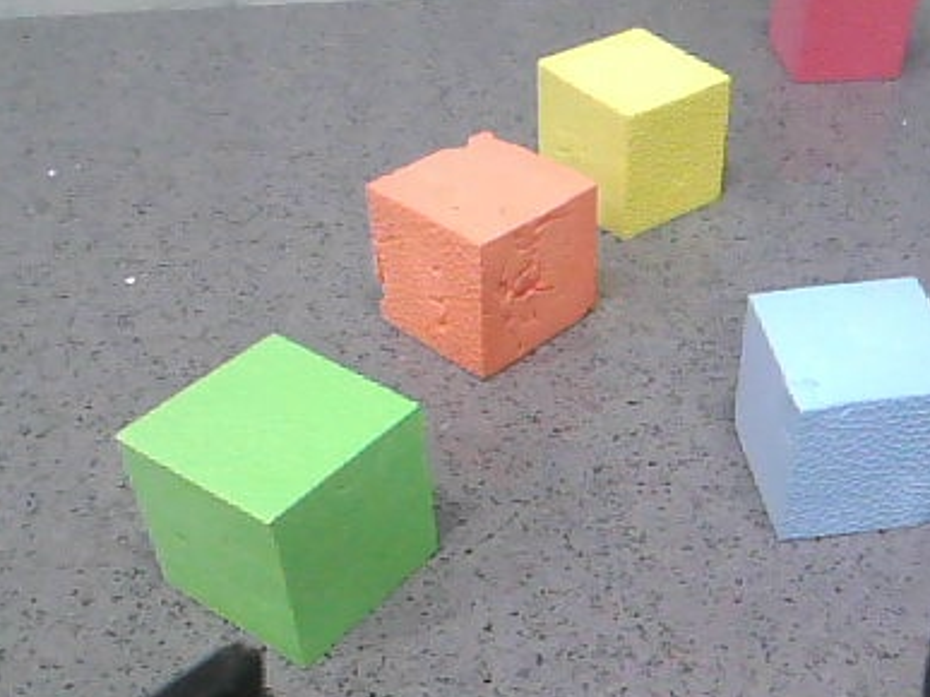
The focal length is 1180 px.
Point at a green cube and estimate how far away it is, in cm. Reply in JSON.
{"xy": [282, 486], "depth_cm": 31.6}
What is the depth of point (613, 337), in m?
0.470
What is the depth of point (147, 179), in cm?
54.7
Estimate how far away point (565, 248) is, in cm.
44.6
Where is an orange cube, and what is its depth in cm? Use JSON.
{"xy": [484, 229], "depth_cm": 41.5}
